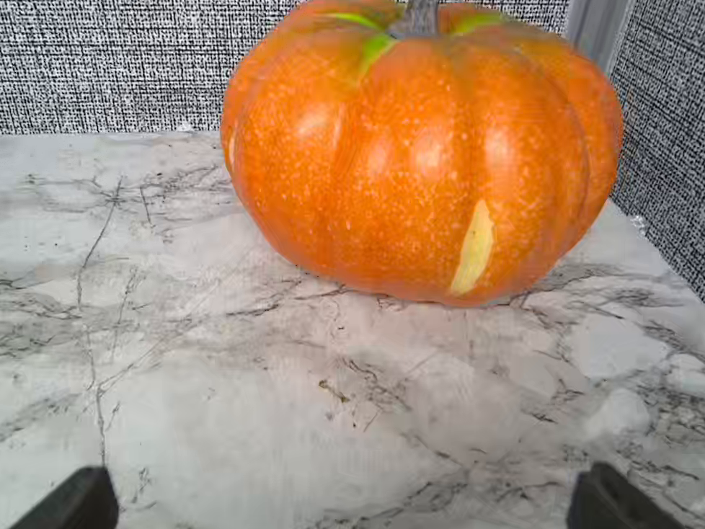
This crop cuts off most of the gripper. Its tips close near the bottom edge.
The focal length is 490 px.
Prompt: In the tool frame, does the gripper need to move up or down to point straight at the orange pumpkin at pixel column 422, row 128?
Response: up

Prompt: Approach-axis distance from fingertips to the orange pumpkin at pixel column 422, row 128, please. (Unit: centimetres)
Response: 13.6

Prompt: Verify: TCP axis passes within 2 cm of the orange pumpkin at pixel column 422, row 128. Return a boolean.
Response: false

